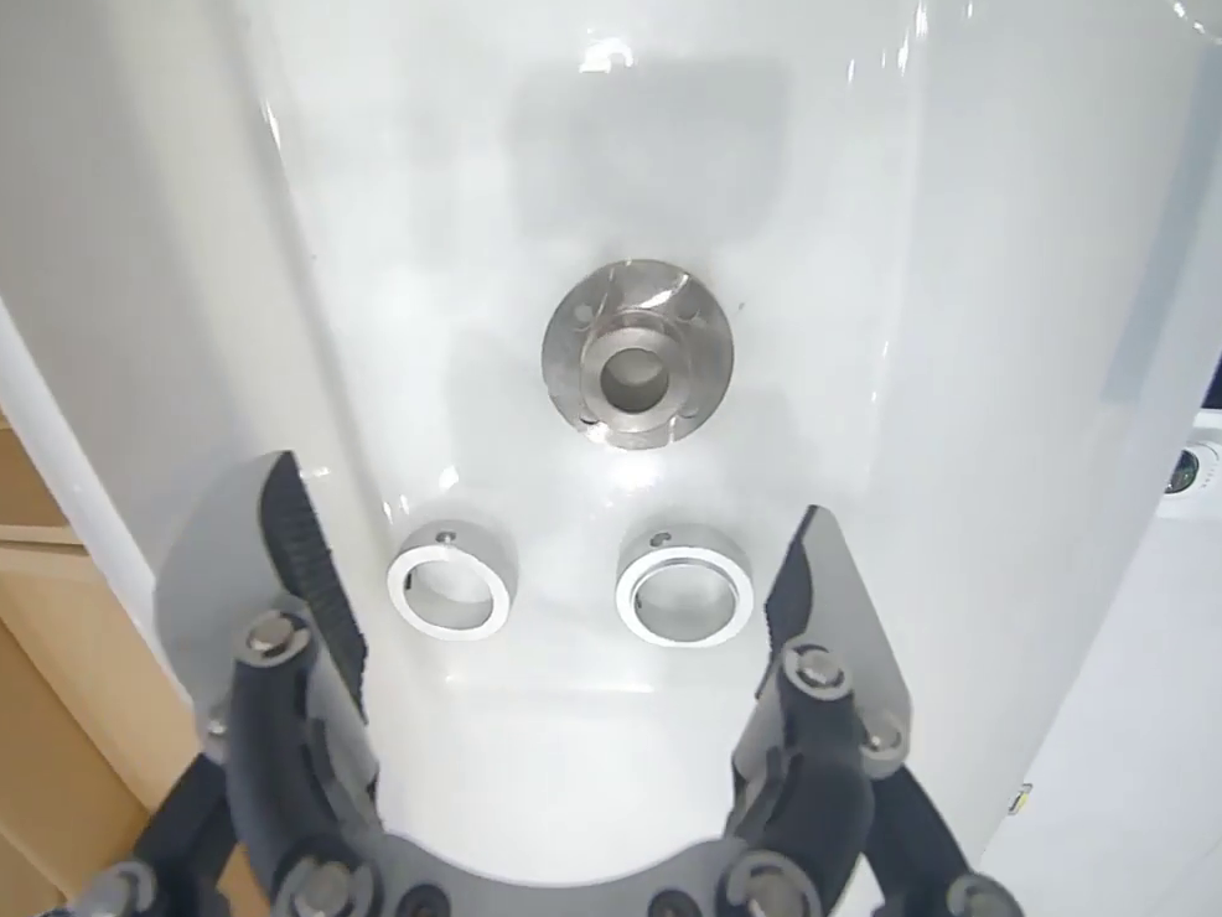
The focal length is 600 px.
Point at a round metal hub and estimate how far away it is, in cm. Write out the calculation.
Pixel: (636, 356)
Edges: (569, 423), (704, 288)
Size in pixels = sqrt((704 - 569)^2 + (423 - 288)^2) = 191 px
Physical size ≈ 5.5 cm
Distance from the camera = focal length * physical size / size in pixels = 600 * 5.5 / 191 = 17.3 cm
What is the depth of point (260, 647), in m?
0.08
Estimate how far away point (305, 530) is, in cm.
11.6
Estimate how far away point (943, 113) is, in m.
0.14
